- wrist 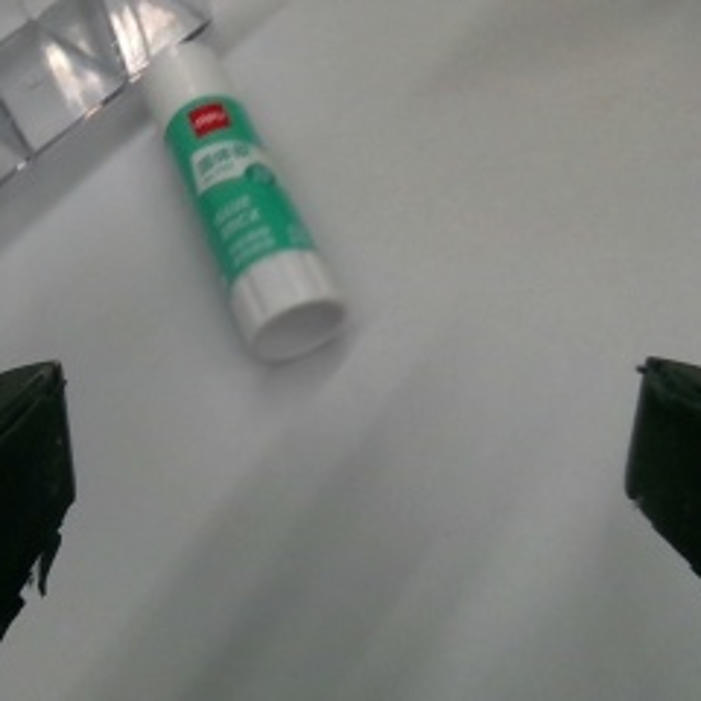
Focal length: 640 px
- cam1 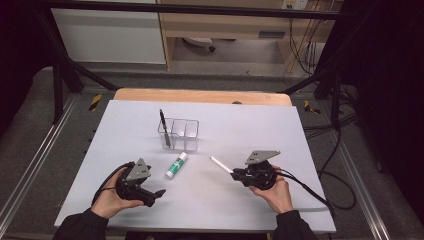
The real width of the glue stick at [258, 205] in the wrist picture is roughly 0.022 m.
